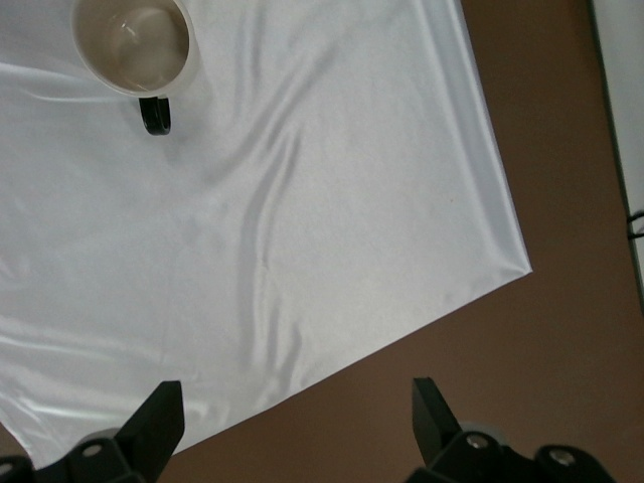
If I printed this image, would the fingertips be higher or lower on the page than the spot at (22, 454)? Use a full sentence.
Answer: The fingertips are higher in the image.
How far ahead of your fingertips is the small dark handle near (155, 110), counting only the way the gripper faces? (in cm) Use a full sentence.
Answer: In the gripper's forward direction, the gap from the tips to the small dark handle near (155, 110) measures 20.8 centimetres.
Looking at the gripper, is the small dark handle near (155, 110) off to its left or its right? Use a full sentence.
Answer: The side of the gripper that the small dark handle near (155, 110) is on is the left.
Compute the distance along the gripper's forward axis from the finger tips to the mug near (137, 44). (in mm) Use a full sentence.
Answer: The approach-axis offset between the TCP and the mug near (137, 44) is 254 millimetres.
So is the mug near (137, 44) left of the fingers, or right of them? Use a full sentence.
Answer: To bring the tool in line with the mug near (137, 44), nudge it left.
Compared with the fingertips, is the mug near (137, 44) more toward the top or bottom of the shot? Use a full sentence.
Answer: The mug near (137, 44) is closer to the top edge than the fingertips.
